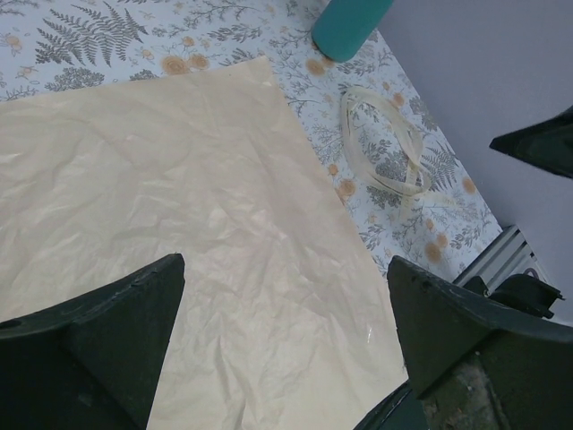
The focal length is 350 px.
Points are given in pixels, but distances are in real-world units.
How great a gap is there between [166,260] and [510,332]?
0.11m

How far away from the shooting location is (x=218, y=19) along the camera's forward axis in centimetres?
58.3

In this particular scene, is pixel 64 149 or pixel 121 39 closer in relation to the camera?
pixel 64 149

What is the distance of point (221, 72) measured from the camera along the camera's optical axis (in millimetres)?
548

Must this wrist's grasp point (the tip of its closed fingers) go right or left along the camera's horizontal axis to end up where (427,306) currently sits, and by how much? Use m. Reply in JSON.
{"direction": "right", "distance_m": 0.044}

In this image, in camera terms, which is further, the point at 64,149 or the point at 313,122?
the point at 313,122

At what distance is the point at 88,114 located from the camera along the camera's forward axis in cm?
43.2

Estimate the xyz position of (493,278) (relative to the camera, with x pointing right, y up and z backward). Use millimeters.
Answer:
(408, -119, -686)

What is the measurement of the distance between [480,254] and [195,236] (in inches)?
22.23

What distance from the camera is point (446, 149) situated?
756 mm

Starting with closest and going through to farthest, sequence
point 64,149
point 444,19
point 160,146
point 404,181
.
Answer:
point 64,149
point 160,146
point 404,181
point 444,19

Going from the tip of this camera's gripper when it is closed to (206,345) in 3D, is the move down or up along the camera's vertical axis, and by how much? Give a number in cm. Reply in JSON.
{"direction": "down", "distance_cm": 13.0}

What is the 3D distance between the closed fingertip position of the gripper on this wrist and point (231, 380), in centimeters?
31.7

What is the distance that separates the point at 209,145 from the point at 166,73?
12.6 centimetres

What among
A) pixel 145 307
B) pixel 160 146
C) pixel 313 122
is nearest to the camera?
pixel 145 307

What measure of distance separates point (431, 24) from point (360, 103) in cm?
25.6

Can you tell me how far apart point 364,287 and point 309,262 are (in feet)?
0.33

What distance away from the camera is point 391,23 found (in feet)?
2.60

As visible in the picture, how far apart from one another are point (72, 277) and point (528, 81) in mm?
810

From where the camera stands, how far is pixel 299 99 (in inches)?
23.87

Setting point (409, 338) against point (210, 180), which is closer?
point (409, 338)

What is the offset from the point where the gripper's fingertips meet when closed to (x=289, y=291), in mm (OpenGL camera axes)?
(4, -81, -329)

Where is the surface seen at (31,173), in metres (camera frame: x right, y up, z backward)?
(-0.284, 0.050, -0.383)

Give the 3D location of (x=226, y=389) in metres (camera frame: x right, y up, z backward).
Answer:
(-0.071, -0.198, -0.403)

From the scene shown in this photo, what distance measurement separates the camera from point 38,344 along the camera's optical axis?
0.207ft

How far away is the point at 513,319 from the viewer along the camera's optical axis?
8.1cm

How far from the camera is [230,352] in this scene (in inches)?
16.47
